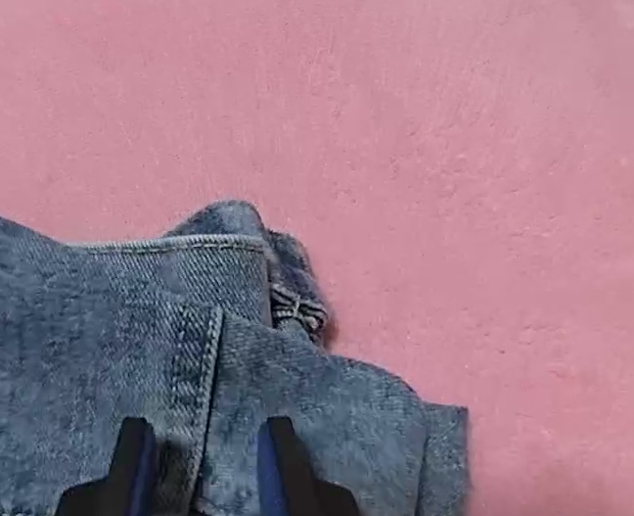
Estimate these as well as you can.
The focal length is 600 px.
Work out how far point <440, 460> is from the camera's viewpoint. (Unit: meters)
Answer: approximately 0.137 m
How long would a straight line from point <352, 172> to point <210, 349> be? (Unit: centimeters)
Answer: approximately 9.2 cm
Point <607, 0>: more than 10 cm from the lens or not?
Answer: yes
